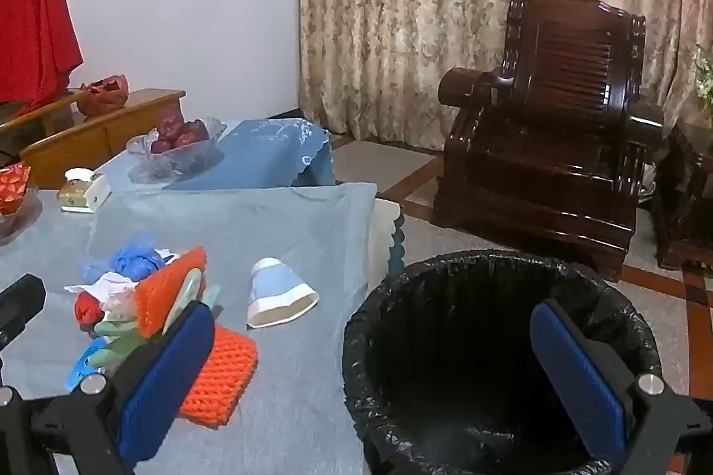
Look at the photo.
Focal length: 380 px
(1) What's the minimum gripper opening that fits around the tipped paper cup at pixel 279,293? Tell me briefly.
Solution: Around 8.0 cm, I'd say.
(2) Do you think the black liner at pixel 497,383 or the tipped paper cup at pixel 279,293 is closer to the camera? Tell me briefly.
Solution: The tipped paper cup, it seems.
